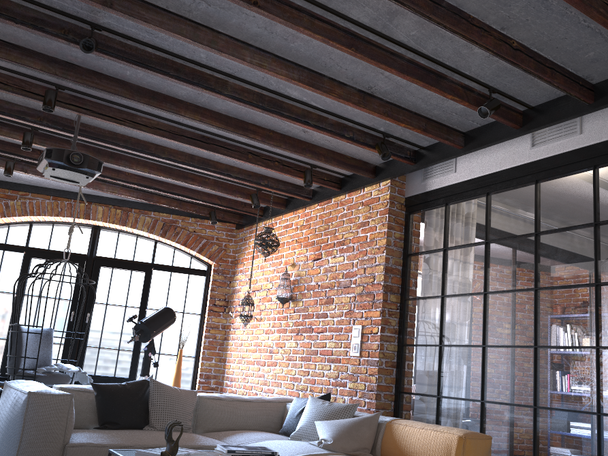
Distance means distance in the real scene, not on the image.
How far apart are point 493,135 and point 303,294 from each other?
2581 millimetres

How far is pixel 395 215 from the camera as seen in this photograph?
5.14m

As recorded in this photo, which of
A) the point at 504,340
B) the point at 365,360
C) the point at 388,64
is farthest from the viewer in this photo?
the point at 365,360

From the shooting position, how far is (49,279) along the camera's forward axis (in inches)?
231

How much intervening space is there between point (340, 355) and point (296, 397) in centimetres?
55

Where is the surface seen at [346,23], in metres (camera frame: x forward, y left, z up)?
(3.25, -0.23, 1.10)

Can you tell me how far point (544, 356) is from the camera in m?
3.77

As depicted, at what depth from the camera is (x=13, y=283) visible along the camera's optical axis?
4113 cm

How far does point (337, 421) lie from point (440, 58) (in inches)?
97.8

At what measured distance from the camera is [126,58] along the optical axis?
12.0 feet

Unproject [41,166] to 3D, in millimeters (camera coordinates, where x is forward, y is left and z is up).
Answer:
(4553, 1949, 455)

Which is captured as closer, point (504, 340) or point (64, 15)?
point (64, 15)

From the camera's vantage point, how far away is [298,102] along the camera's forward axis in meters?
4.22

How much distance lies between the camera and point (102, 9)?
124 inches

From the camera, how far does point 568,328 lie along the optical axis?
144 inches

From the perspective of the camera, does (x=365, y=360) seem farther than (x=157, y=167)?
No

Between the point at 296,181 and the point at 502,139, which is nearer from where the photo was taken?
the point at 502,139

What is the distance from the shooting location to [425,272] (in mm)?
4858

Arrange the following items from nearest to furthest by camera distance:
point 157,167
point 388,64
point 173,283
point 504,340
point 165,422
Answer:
point 388,64
point 504,340
point 165,422
point 157,167
point 173,283

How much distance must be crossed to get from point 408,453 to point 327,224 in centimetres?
258

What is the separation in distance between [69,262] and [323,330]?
8.16ft

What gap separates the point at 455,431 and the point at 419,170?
2106 mm

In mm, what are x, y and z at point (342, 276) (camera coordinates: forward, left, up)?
(5479, -347, -440)
